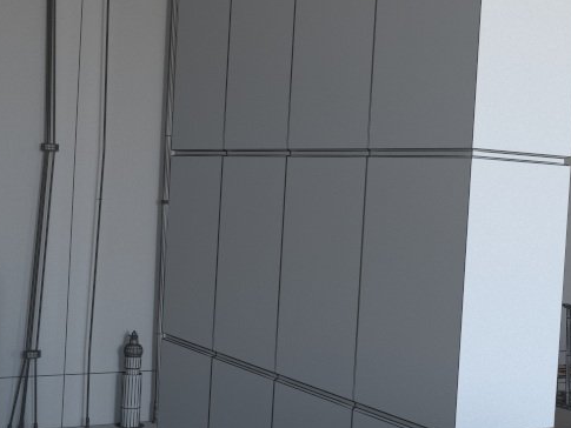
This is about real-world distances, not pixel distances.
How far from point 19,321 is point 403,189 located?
11.2 feet

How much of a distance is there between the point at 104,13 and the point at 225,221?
7.98ft

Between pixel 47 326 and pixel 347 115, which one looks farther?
pixel 47 326

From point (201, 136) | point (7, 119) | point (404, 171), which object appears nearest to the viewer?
point (404, 171)

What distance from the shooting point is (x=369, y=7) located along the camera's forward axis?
133 inches

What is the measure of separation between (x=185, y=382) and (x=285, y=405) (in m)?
0.84

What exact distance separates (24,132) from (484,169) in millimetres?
3633

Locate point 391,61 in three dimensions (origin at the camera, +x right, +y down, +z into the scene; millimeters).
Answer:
(331, -476, 3263)

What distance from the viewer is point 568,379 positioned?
204 inches

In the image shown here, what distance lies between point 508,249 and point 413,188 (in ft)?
1.12

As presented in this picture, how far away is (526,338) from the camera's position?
3063 millimetres

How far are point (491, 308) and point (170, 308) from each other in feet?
6.48

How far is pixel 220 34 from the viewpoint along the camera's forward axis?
428cm

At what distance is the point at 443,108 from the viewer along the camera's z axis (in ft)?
9.96

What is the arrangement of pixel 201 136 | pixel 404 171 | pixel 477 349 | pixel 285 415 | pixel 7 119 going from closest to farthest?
1. pixel 477 349
2. pixel 404 171
3. pixel 285 415
4. pixel 201 136
5. pixel 7 119

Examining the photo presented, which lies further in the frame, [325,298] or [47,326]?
[47,326]

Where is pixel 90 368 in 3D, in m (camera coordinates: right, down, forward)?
(-1.16, 0.92, 6.20)

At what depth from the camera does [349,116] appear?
11.3ft

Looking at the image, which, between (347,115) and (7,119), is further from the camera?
(7,119)

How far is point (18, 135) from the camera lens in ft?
19.4

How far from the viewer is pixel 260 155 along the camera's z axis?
156 inches

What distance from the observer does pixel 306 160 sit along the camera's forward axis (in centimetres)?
368

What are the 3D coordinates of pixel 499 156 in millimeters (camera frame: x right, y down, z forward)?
(616, -164, 2992)
